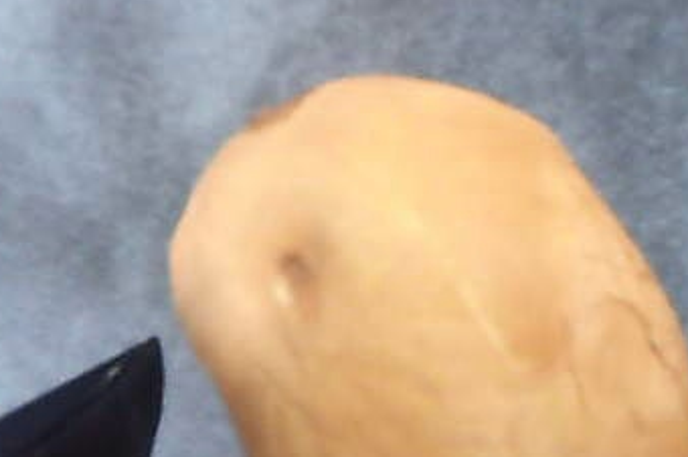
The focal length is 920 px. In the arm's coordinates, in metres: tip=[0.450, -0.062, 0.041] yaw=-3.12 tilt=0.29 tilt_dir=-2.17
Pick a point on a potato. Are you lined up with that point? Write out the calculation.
Potato: pixel (440, 340)
Spot straight below the gripper: (470, 365)
Gap right in the image: about -0.008 m
Gap up in the image: about 0.012 m
Image right, in the arm's axes = (cos(yaw), sin(yaw)) = (cos(-3.12), sin(-3.12)) = (-1.000, -0.022)
Image up, in the arm's axes = (-sin(yaw), cos(yaw)) = (0.022, -1.000)
Move = gap right * image right + gap up * image up = -0.008 * (-1.000, -0.022) + 0.012 * (0.022, -1.000) = (0.008, -0.012) m
Target = tip + move = (0.450, -0.062) + (0.008, -0.012) = (0.458, -0.074) m
Distance to move = sqrt(0.008^2 + (-0.012)^2) = 0.014 m
Lined up (within 0.02 m)? 0.014 < 0.02, so yes
